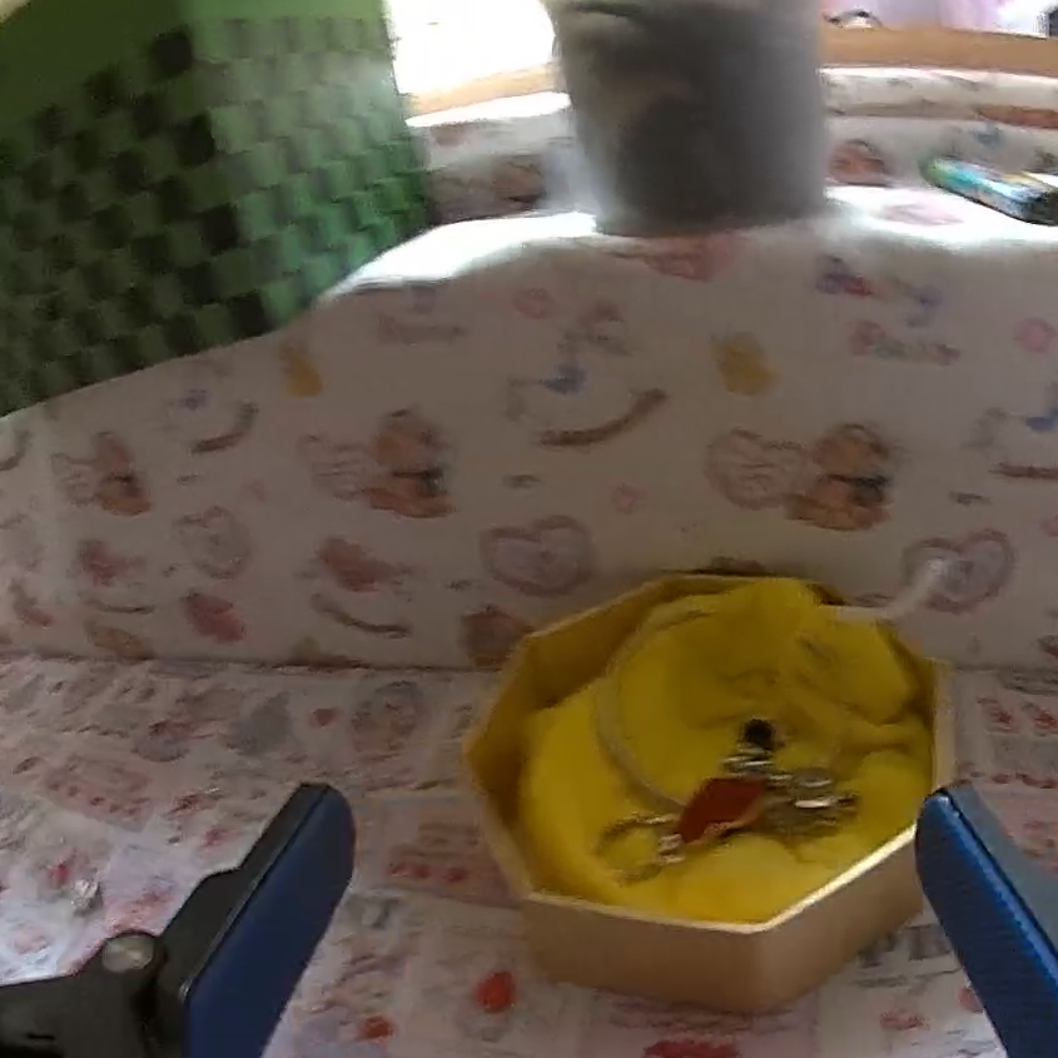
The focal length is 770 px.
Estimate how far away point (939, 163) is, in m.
0.226
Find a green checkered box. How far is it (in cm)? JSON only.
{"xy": [173, 145], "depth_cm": 15.0}
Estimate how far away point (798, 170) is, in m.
0.189
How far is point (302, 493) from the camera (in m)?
0.241
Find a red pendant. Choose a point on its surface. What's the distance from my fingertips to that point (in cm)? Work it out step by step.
Where the fingertips would meet: pixel (644, 791), depth ≈ 12.9 cm
Red pendant: pixel (721, 806), depth ≈ 18.7 cm
Forward = object depth - fingertip depth = 18.7 - 12.9 = 5.8 cm
Right of the fingertips ≈ 2.0 cm
Down from the fingertips ≈ 2.1 cm
Total distance = √(forward² + right² + down²) = √(5.8² + 2.0² + 2.1²) = 6.5 cm
